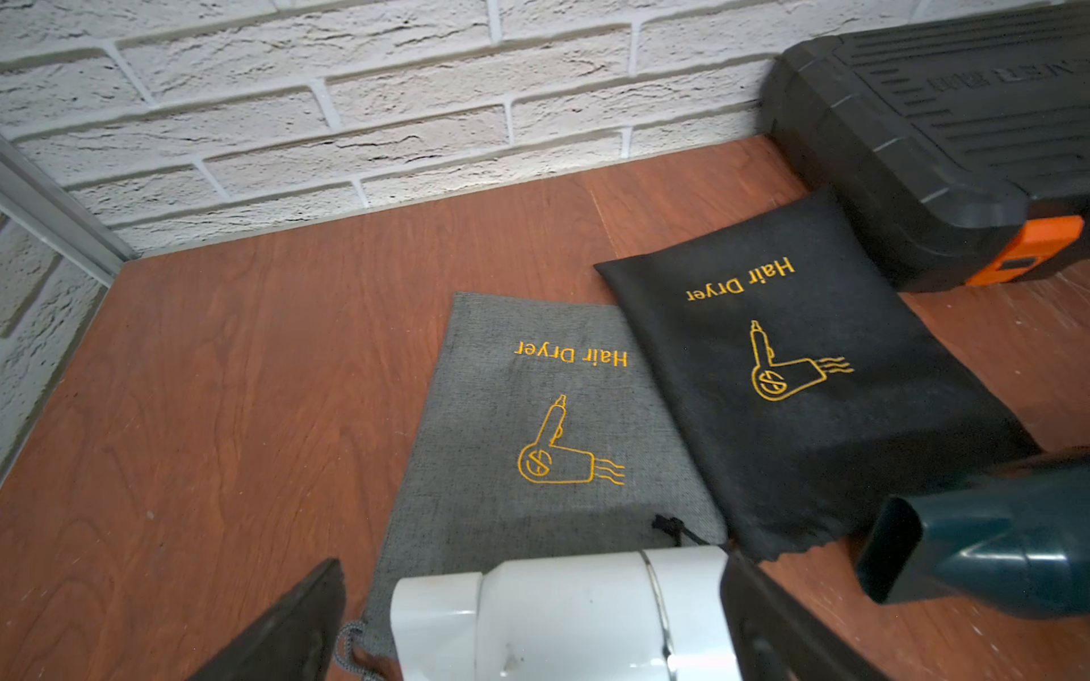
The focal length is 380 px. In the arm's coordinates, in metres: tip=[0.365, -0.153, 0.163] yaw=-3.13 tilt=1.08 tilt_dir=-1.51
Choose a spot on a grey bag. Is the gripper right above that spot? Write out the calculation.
Grey bag: pixel (550, 462)
Where the gripper would land: (555, 598)
Offset right in the image ≈ -0.004 m
Offset up in the image ≈ 0.079 m
Image right, in the arm's axes = (cos(yaw), sin(yaw)) = (cos(-3.13), sin(-3.13)) = (-1.000, -0.012)
Image up, in the arm's axes = (-sin(yaw), cos(yaw)) = (0.012, -1.000)
Move = offset right × image right + offset up × image up = -0.004 × (-1.000, -0.012) + 0.079 × (0.012, -1.000) = (0.005, -0.079) m
New position = tip + move = (0.365, -0.153) + (0.005, -0.079) = (0.370, -0.232) m
Distance to move = √(0.005² + (-0.079)²) = 0.079 m
Lined up (within 0.02 m)? 0.079 ≥ 0.02, so no
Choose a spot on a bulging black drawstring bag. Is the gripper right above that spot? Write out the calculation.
Bulging black drawstring bag: pixel (826, 410)
Where the gripper would land: (555, 598)
Offset right in the image ≈ 0.190 m
Offset up in the image ≈ 0.109 m
Image right, in the arm's axes = (cos(yaw), sin(yaw)) = (cos(-3.13), sin(-3.13)) = (-1.000, -0.012)
Image up, in the arm's axes = (-sin(yaw), cos(yaw)) = (0.012, -1.000)
Move = offset right × image right + offset up × image up = 0.190 × (-1.000, -0.012) + 0.109 × (0.012, -1.000) = (-0.189, -0.111) m
New position = tip + move = (0.365, -0.153) + (-0.189, -0.111) = (0.176, -0.264) m
Distance to move = √((-0.189)² + (-0.111)²) = 0.219 m
Lined up (within 0.02 m)? 0.219 ≥ 0.02, so no
